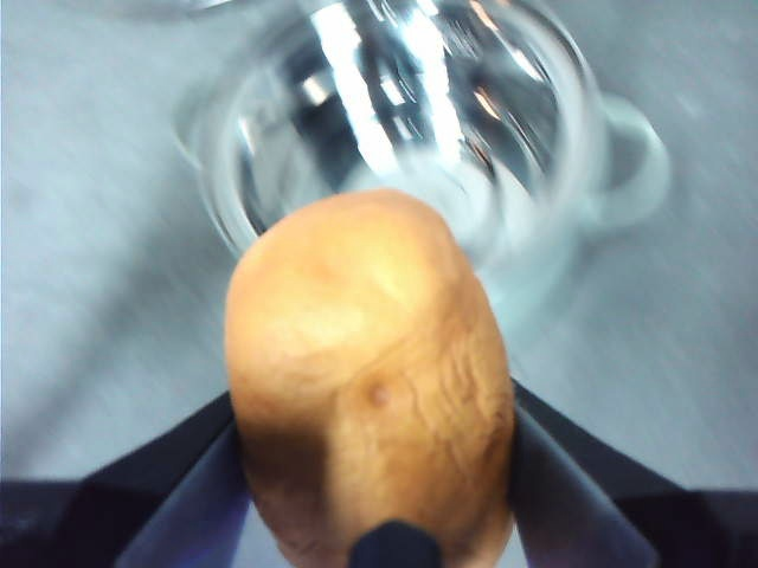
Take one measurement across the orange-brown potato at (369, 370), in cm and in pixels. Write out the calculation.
Physical size ≈ 6.0 cm
Edge pixels: (349, 194), (386, 520)
Apparent size = √((386 - 349)² + (520 - 194)²) = 328 px
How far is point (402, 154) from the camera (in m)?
0.416
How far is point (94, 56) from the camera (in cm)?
60.0
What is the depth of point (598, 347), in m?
0.387
